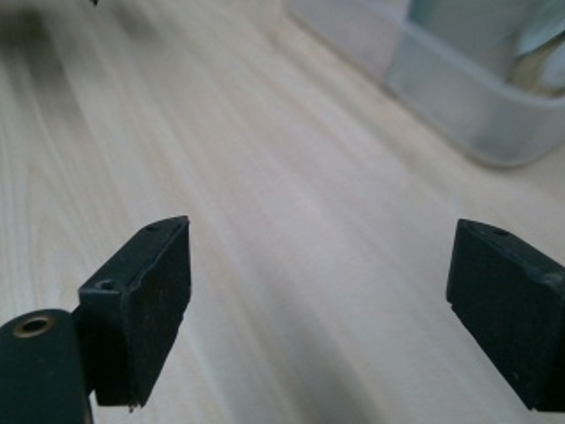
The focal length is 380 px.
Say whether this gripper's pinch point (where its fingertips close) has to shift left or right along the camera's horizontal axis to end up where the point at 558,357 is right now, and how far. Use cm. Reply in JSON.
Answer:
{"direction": "right", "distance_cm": 3.9}

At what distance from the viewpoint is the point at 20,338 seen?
0.060 meters

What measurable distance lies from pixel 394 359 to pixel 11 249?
185 mm

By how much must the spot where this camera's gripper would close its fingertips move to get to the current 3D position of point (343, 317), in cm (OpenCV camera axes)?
(1.7, 3.5, 4.7)

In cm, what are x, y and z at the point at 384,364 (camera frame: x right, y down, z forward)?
(3.9, 5.9, 14.8)

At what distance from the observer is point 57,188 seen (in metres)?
0.207

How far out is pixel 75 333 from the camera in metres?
0.061

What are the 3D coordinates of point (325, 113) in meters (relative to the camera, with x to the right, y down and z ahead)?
(0.026, -0.058, 0.228)

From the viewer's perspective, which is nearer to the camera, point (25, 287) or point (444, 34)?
point (25, 287)

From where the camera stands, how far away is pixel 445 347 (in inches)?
5.92

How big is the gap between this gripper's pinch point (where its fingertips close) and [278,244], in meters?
0.069

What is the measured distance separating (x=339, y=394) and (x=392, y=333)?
0.107ft

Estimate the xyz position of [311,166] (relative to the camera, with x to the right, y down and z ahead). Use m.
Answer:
(0.016, -0.024, 0.205)

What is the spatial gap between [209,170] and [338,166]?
6.9 cm

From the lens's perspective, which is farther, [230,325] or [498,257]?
[230,325]

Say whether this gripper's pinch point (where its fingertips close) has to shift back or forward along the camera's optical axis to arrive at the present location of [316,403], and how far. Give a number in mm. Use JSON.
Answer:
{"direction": "forward", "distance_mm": 29}

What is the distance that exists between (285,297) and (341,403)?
4.7 centimetres

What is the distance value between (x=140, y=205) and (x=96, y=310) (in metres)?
0.140

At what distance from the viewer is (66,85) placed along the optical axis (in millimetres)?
258

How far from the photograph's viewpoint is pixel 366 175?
20.0cm

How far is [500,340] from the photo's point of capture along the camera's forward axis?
79mm

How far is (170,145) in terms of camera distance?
0.722 ft

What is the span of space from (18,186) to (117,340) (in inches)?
7.44

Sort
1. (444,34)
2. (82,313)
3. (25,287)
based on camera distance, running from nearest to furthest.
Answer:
(82,313) < (25,287) < (444,34)

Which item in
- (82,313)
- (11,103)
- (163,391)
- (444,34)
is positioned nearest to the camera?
(82,313)

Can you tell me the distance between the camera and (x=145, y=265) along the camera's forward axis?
2.93 inches

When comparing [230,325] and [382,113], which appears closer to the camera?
[230,325]
